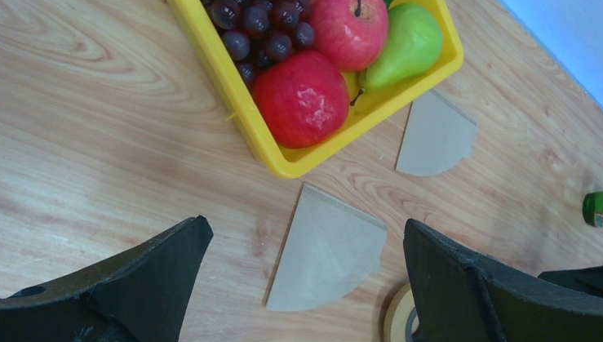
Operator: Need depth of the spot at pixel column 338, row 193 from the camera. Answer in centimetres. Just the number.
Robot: 35.3
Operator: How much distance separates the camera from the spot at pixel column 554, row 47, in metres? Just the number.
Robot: 0.556
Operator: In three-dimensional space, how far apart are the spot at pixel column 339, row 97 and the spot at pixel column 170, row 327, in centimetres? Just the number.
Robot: 20.3
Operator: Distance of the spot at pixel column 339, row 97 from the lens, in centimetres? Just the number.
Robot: 27.1
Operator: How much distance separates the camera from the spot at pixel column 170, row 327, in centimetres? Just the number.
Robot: 11.3
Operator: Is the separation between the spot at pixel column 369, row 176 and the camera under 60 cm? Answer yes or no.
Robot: yes
